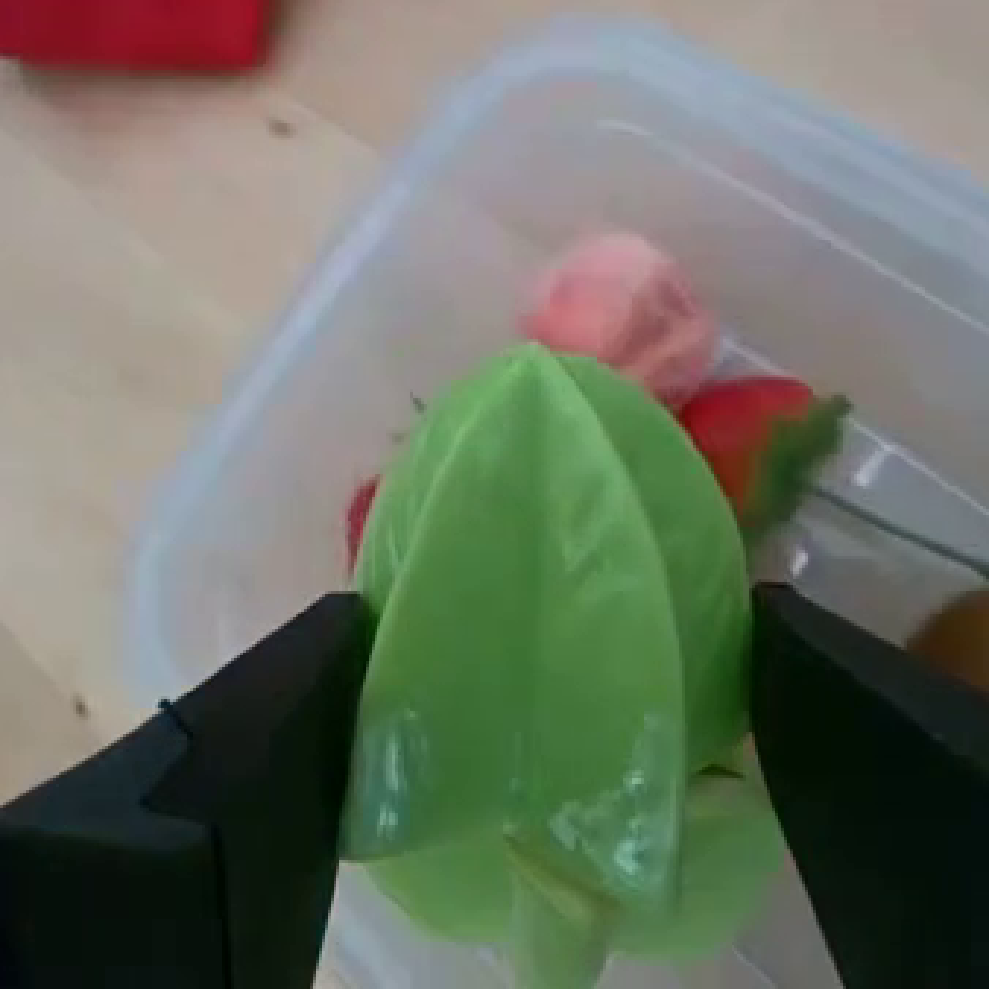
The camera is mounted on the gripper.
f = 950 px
If a point cloud filter discards everything nearer than a cutoff distance, which of the star fruit at (551, 639) or the green leaf could survive while the other is cut?
The green leaf

Would a gripper nudging the green leaf straight to the image's closest side edge push it left or right?
Right

Which direction, right or left as seen by the camera, moves the green leaf horizontally farther from the star fruit at (551, 639)?
Right

